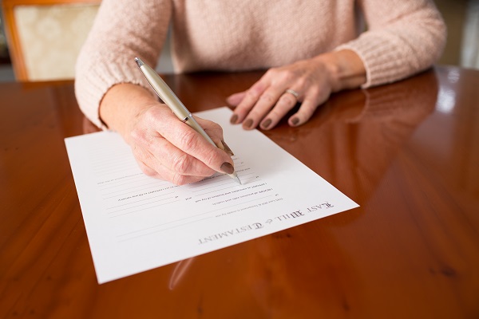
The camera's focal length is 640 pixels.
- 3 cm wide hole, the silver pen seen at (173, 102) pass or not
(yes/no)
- Yes
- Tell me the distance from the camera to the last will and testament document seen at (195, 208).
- 50 cm
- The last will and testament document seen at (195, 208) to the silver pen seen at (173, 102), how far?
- 9 cm
